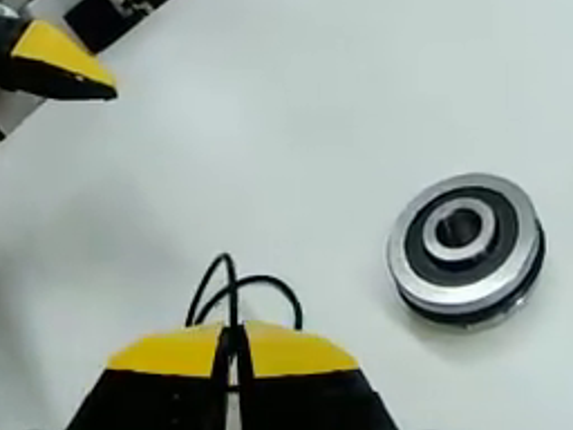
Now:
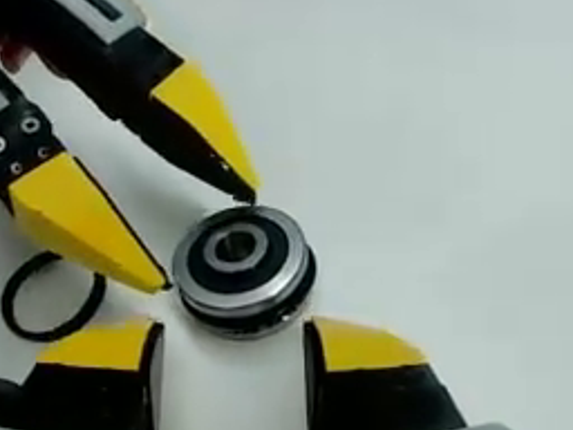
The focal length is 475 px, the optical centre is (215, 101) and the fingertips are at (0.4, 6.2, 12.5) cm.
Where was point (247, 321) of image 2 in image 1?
[481, 306]
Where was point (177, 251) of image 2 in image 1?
[392, 240]
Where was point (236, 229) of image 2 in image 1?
[456, 208]
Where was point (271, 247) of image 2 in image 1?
[499, 226]
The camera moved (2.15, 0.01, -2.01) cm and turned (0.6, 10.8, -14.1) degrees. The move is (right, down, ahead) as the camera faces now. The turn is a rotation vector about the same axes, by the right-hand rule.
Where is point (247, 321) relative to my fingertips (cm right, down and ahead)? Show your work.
In image 1: (481, 306)
Lens distortion: too large to triangulate
Depth ≈ 12.2 cm
Right of the camera ≈ 0.9 cm
Down from the camera ≈ 6.1 cm
Offset = (right, down, depth) − fingertips = (0.9, 6.1, 12.2) − (0.4, 6.2, 12.5) = (0.5, -0.1, -0.3) cm
If I closed now, would that point be between the fingertips? yes
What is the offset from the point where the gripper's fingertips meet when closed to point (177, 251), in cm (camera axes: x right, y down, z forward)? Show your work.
In image 1: (392, 240)
Lens distortion: too large to triangulate
Depth ≈ 14.3 cm
Right of the camera ≈ -1.2 cm
Down from the camera ≈ 4.7 cm
Offset = (right, down, depth) − fingertips = (-1.2, 4.7, 14.3) − (0.4, 6.2, 12.5) = (-1.6, -1.5, 1.8) cm
If I closed now, would that point be between the fingertips? no
